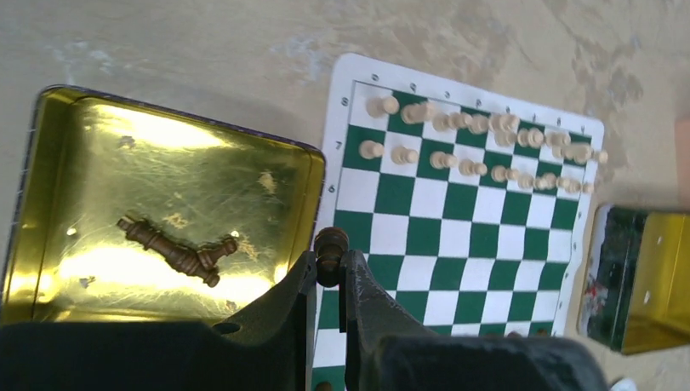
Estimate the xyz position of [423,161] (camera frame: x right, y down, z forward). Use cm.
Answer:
(7.4, -3.2, 34.2)

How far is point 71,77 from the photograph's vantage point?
0.248 meters

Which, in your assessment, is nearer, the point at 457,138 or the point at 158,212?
the point at 158,212

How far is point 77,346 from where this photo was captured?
1.30 inches

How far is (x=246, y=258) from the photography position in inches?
11.71

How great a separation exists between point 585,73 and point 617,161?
11.9cm

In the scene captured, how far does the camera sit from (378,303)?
94 millimetres

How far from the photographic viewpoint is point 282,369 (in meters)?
0.062

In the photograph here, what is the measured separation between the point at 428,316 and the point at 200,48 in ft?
1.033

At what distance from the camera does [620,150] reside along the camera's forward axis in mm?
432

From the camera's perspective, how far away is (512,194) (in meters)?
0.383

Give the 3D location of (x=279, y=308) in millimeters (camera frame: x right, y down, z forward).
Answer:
(-16, 27, 88)

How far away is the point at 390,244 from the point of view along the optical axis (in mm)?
341

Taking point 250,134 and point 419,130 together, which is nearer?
point 250,134

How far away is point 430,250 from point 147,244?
244mm

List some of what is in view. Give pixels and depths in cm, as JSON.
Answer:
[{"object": "dark brown chess figurine", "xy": [332, 243], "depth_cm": 15.5}]

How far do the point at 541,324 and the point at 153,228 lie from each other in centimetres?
42.4

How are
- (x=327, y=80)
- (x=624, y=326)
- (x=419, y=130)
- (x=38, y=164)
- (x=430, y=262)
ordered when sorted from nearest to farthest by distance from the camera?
(x=38, y=164) → (x=327, y=80) → (x=419, y=130) → (x=430, y=262) → (x=624, y=326)
